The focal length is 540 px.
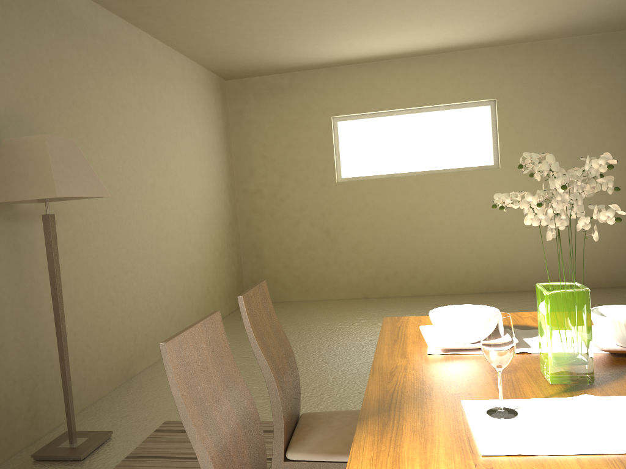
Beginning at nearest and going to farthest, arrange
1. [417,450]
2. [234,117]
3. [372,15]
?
[417,450], [372,15], [234,117]

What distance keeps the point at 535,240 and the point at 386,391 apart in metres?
5.74

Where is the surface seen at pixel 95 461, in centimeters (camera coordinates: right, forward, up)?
(-118, 294, -124)

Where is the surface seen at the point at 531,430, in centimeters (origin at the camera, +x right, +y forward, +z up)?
(47, 116, -42)

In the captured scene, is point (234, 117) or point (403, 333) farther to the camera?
point (234, 117)

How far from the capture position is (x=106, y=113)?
428cm

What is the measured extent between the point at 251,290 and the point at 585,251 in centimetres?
575

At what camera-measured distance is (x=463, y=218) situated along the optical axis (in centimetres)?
675

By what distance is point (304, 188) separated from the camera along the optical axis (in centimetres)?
708

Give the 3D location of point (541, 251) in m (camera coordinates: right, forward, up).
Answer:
(2.79, 6.60, -0.20)

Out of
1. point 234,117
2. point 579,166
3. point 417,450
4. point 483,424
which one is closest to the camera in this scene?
point 417,450

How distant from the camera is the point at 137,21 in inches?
186

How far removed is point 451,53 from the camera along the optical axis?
6.63 metres

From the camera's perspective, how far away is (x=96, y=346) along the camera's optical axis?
3.95m

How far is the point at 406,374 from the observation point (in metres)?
1.58

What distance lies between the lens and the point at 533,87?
6482 millimetres

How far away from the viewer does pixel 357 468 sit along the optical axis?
106 cm

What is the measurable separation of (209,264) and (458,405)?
16.7 ft

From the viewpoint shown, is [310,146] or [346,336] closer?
[346,336]

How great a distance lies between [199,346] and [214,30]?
4373 mm

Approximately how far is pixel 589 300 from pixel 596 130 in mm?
5837

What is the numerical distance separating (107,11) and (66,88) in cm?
99
